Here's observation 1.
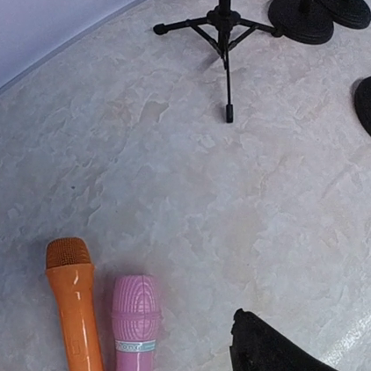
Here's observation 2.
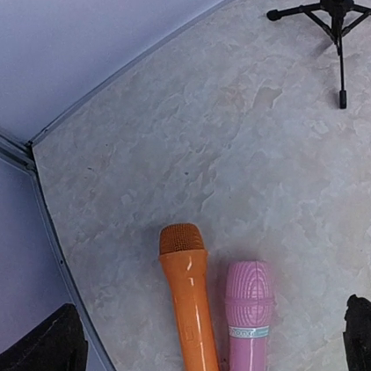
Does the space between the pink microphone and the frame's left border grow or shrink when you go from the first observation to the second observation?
grow
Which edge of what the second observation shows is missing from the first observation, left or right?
left
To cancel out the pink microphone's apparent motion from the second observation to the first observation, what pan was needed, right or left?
left
